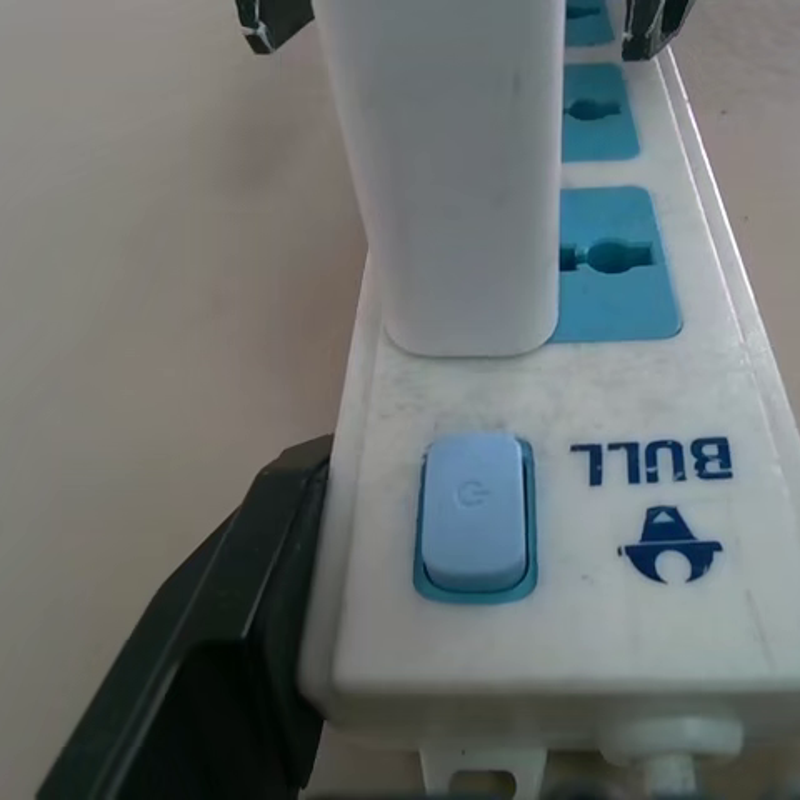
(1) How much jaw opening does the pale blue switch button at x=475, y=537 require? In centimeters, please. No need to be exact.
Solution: ~1 centimeter
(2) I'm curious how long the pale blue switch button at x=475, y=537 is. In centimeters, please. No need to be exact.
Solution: ~2 centimeters
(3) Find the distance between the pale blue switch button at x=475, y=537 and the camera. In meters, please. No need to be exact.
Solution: ~0.07 meters
